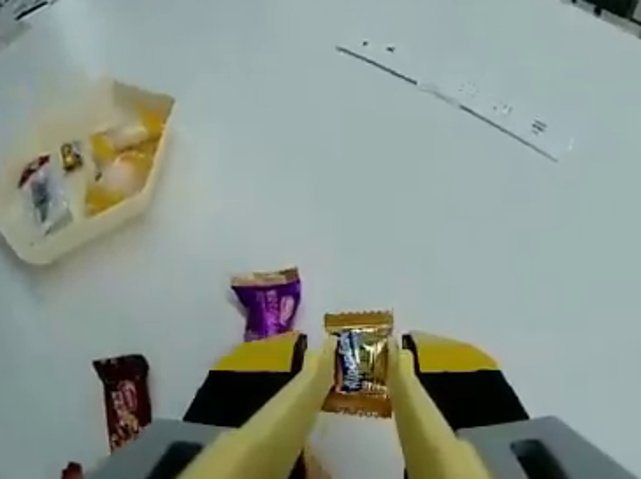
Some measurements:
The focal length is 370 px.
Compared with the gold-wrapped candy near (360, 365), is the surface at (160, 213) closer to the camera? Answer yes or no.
no
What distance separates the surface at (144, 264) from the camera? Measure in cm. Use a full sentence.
The z-distance from the camera to the surface at (144, 264) is 24.7 centimetres.
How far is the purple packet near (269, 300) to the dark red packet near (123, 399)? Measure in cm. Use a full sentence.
Taking depth into account, the purple packet near (269, 300) and the dark red packet near (123, 399) are 11.0 centimetres apart.
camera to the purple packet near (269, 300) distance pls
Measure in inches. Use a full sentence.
Relative to the camera, the purple packet near (269, 300) sits at a depth of 8.3 inches.
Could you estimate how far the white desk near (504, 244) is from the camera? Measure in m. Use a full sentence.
The white desk near (504, 244) is at a depth of 0.243 metres.
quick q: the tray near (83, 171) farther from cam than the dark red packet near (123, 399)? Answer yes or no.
yes
